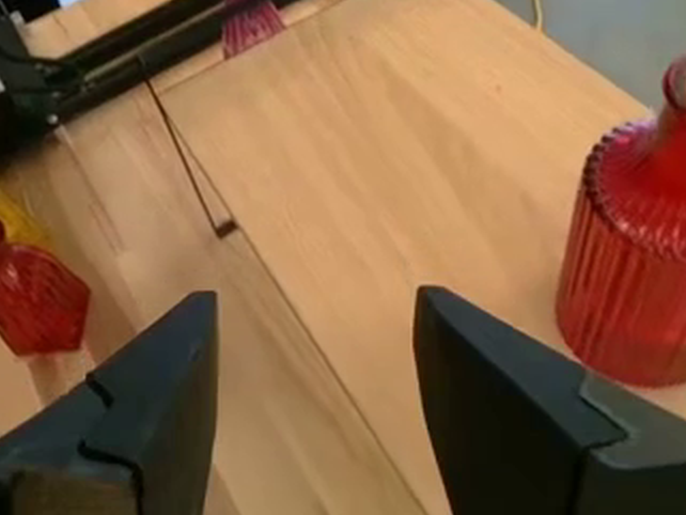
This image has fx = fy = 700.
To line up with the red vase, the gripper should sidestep right.
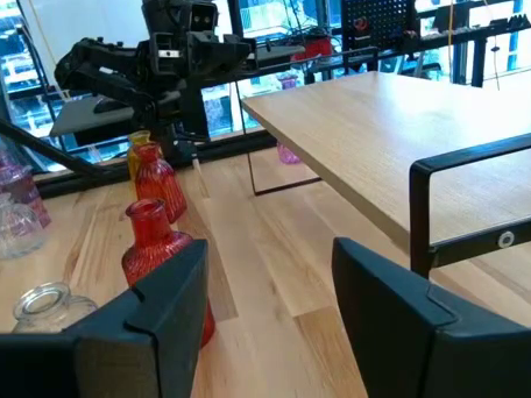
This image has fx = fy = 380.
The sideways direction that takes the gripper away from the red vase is right.
